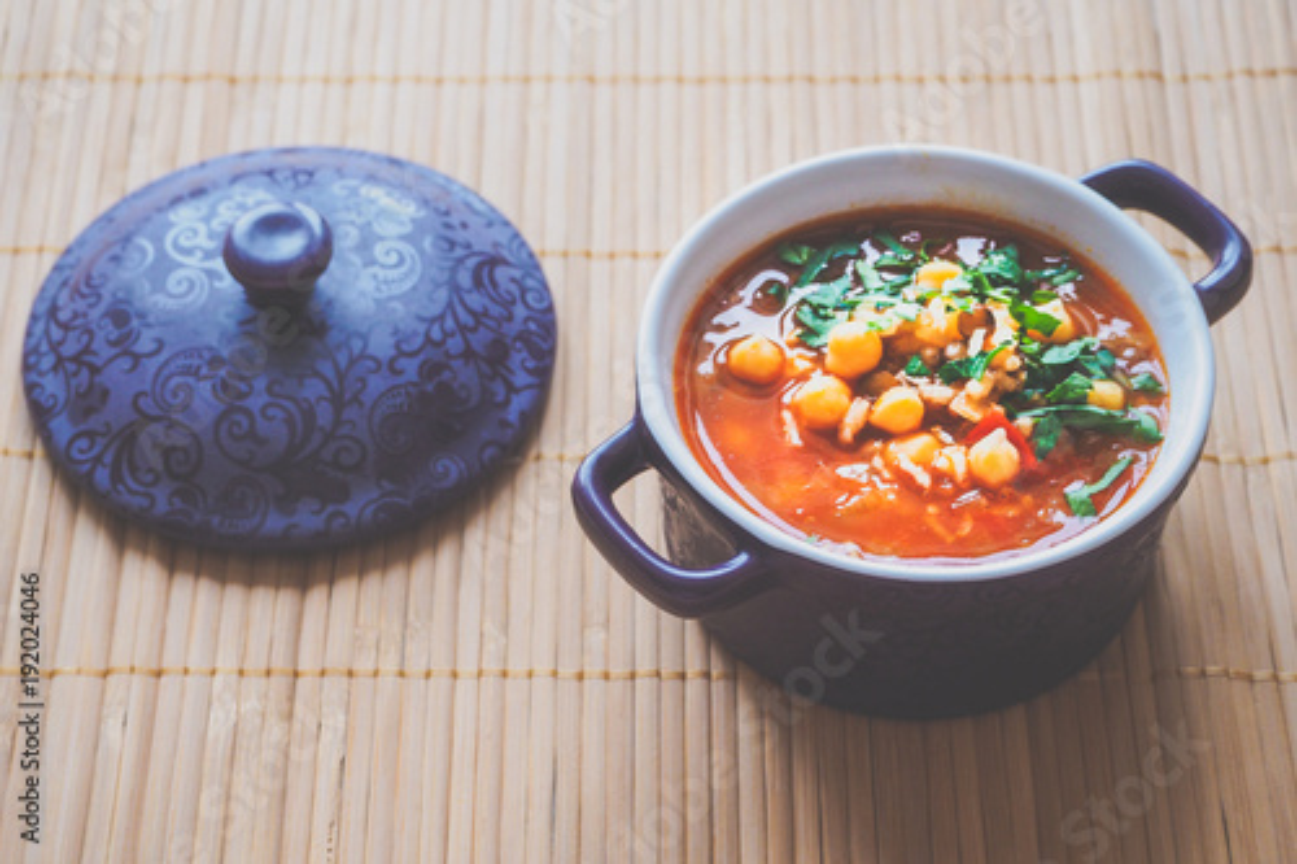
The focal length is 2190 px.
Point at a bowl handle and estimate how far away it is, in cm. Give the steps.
Position in the image: (636, 551)
Edges: (582, 463), (722, 608)
Apparent span = √((722 - 582)² + (608 - 463)²) = 202 px
True span ≈ 3.6 cm
Distance from the camera = focal length · true span / apparent span = 2190 · 3.6 / 202 = 39.0 cm
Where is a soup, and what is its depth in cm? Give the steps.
Position in the image: (919, 387)
Edges: (675, 372), (1163, 403)
Apparent span = √((1163 - 675)² + (403 - 372)²) = 489 px
True span ≈ 9.2 cm
Distance from the camera = focal length · true span / apparent span = 2190 · 9.2 / 489 = 41.2 cm
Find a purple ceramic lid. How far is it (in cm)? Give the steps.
Position in the image: (289, 346)
Edges: (24, 377), (553, 320)
Apparent span = √((553 - 24)² + (377 - 320)²) = 532 px
True span ≈ 10.9 cm
Distance from the camera = focal length · true span / apparent span = 2190 · 10.9 / 532 = 44.9 cm
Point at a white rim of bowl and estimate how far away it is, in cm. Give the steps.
Position in the image: (916, 566)
Edges: (636, 359), (1207, 406)
Apparent span = √((1207 - 636)² + (406 - 359)²) = 573 px
True span ≈ 10.3 cm
Distance from the camera = focal length · true span / apparent span = 2190 · 10.3 / 573 = 39.4 cm
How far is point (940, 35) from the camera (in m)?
0.520
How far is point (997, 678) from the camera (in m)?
0.417
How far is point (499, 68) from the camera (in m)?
0.521
